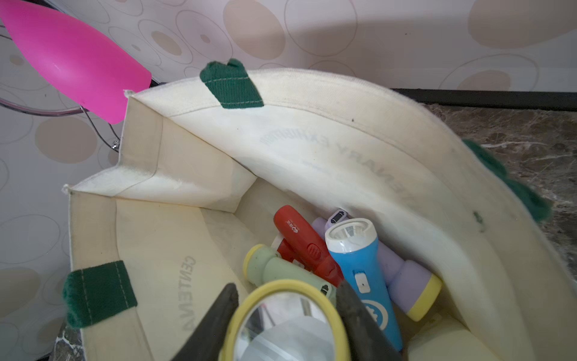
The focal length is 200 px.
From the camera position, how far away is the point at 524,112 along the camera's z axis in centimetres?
25.3

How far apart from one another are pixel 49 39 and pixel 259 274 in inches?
12.10

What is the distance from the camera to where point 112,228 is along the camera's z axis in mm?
179

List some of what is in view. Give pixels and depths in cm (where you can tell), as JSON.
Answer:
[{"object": "lilac flashlight", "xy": [284, 325]}, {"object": "cream tote bag", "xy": [343, 149], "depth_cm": 15.5}]

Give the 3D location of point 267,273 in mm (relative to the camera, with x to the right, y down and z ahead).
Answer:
(-23, 102, 235)

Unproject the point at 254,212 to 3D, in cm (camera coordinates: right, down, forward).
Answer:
(-5.6, 5.4, 34.5)

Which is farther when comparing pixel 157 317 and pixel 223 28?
pixel 223 28

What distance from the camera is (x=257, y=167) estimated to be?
311mm

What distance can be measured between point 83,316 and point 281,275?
0.16 meters

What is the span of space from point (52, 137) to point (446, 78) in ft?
2.59

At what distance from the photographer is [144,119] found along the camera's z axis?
0.555ft

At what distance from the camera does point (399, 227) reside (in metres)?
0.19

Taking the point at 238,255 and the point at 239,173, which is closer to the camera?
the point at 238,255

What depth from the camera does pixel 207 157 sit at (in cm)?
24.2

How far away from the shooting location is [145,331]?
155mm

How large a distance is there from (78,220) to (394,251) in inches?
11.73

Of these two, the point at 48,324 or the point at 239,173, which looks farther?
the point at 48,324

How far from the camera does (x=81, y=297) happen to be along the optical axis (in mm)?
142
